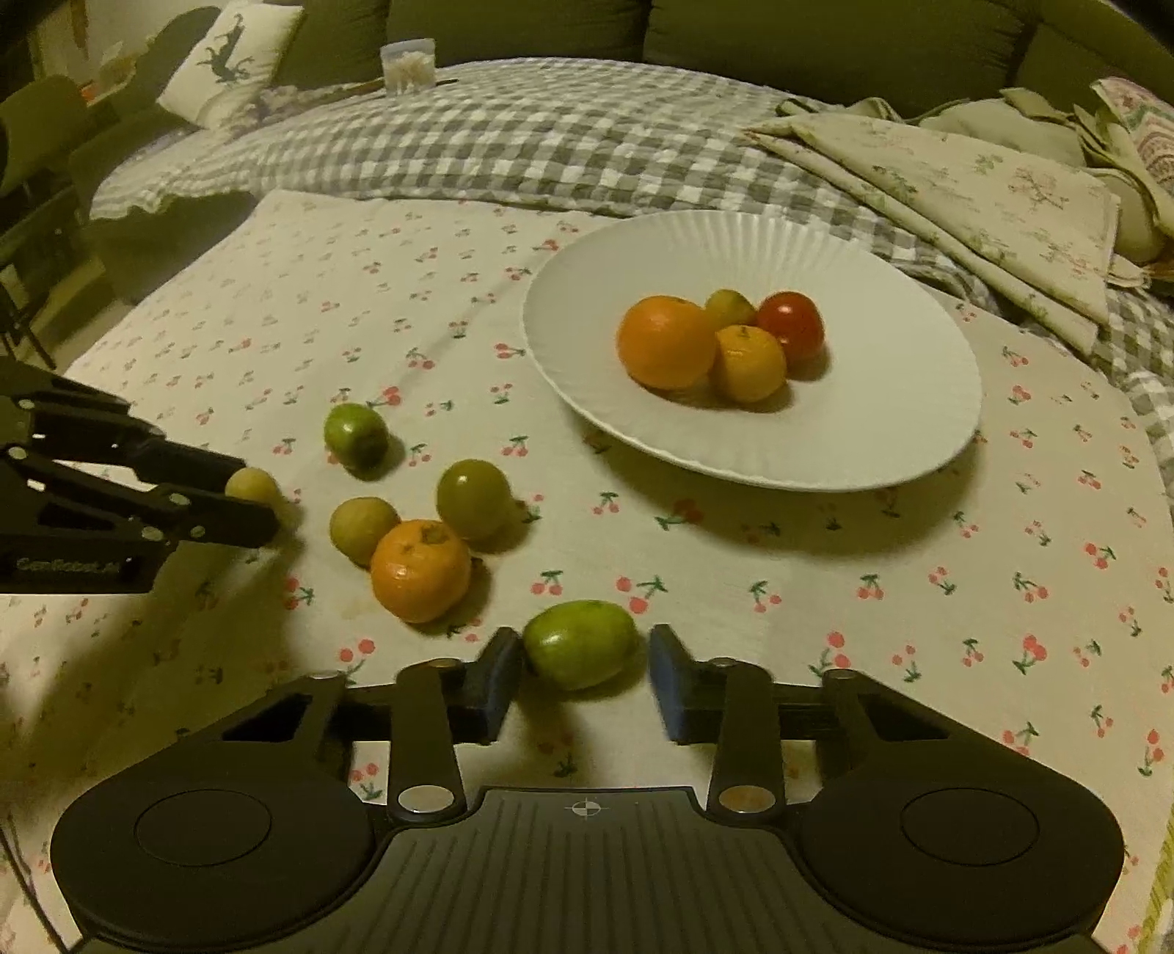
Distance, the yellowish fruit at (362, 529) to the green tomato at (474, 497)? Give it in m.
Around 0.043 m, point to point.
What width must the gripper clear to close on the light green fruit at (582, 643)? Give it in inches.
About 1.2 in.
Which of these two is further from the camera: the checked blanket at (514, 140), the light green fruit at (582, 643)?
I'd go with the checked blanket.
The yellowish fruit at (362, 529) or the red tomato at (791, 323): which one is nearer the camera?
The yellowish fruit is the nearer one.
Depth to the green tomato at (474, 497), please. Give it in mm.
About 185 mm from the camera.
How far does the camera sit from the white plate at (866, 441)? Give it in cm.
The camera is 19.4 cm from the white plate at (866, 441).
